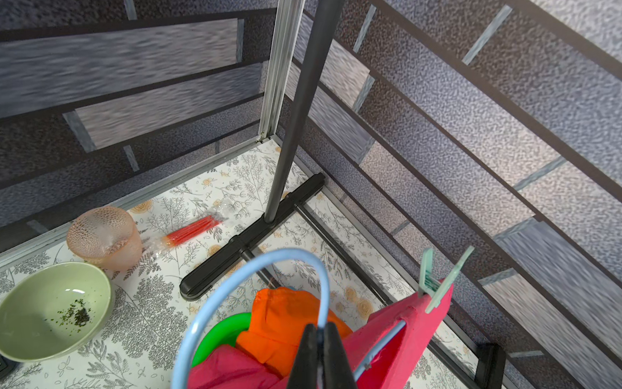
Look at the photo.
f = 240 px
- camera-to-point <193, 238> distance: 48 cm.
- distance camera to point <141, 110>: 42 cm.
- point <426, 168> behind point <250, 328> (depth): 12 cm.
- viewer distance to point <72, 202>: 45 cm.
